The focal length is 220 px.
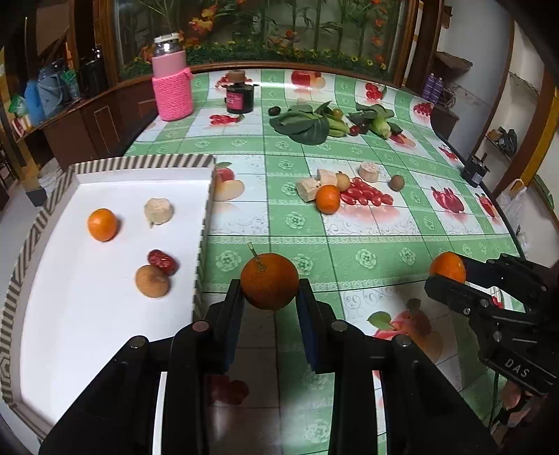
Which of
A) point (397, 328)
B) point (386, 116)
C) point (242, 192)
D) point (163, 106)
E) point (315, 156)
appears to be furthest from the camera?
point (386, 116)

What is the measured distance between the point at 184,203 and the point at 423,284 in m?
0.276

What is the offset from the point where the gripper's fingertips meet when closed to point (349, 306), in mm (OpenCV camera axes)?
(70, 32, 38)

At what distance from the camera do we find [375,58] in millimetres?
927

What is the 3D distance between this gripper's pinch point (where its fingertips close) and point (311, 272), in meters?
0.070

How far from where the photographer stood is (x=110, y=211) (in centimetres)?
17.7

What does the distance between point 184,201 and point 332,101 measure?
46.1cm

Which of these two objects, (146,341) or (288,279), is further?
(288,279)

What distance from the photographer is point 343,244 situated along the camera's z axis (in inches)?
8.26

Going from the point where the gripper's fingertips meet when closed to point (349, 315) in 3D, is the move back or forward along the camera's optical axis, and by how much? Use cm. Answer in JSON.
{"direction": "forward", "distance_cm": 3.2}

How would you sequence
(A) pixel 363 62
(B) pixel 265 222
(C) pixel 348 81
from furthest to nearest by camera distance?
(A) pixel 363 62 → (C) pixel 348 81 → (B) pixel 265 222

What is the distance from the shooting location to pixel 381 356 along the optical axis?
6.2 cm

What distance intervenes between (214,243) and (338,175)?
16.1 cm

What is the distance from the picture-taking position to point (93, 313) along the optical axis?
135 millimetres

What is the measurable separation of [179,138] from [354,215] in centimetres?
30.0

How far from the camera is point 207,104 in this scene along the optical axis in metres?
0.425

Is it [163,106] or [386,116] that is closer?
[163,106]

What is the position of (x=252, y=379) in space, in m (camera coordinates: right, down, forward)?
(-0.012, 0.109, 0.129)

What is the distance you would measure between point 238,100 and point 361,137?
9.84 inches

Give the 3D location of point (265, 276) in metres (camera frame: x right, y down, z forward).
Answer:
(-0.002, 0.023, 0.103)

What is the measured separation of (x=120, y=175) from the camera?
226 millimetres

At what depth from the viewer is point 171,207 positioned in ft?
0.680

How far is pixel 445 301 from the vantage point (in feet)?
0.338

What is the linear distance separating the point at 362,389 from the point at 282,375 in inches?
4.22

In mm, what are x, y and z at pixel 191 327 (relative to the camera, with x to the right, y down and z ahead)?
(-31, 39, 76)

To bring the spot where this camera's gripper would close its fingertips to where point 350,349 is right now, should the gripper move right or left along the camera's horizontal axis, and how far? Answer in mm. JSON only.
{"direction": "right", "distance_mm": 29}

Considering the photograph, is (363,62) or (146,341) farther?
(363,62)
